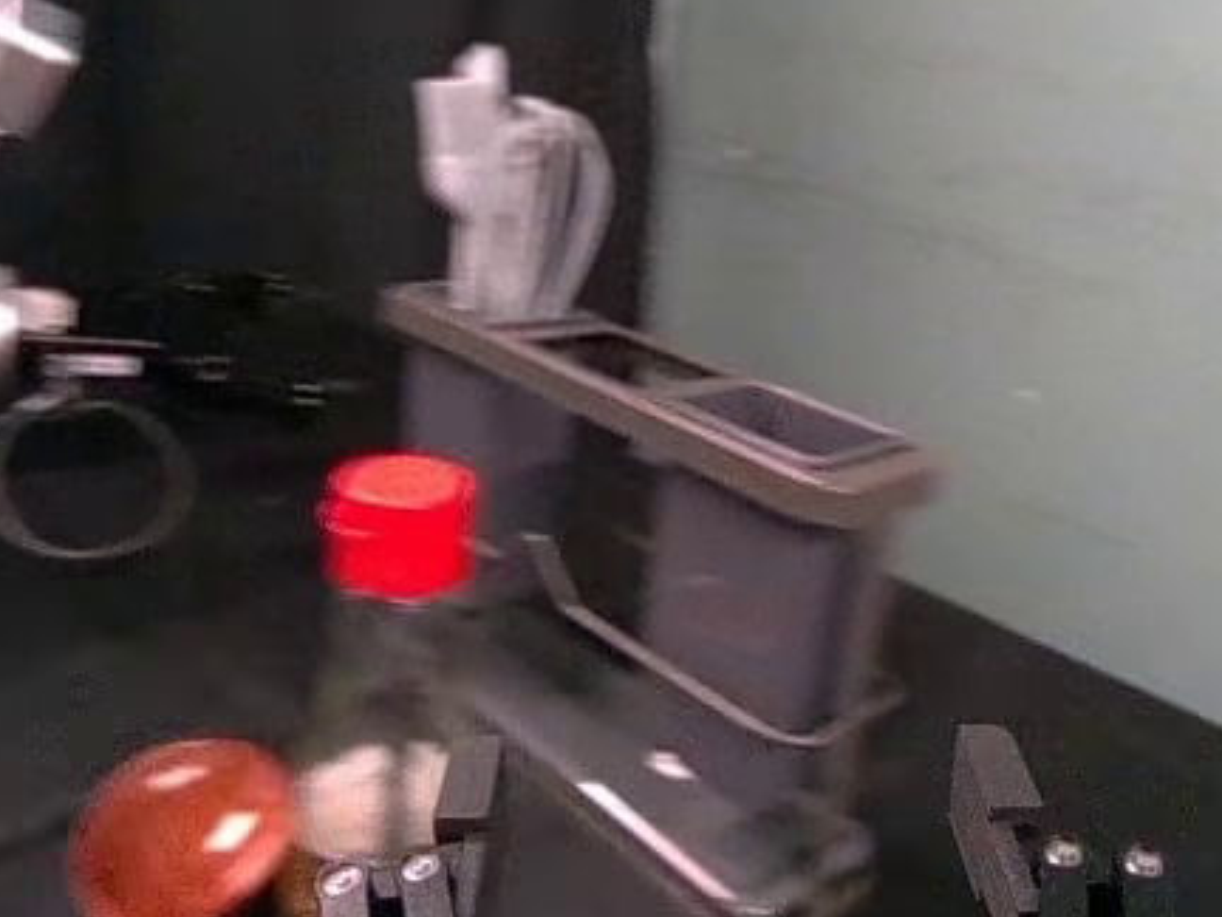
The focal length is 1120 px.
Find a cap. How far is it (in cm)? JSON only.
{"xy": [394, 516], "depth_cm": 23.2}
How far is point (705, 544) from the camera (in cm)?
34.9
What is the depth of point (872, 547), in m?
0.332
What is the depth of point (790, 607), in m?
0.329
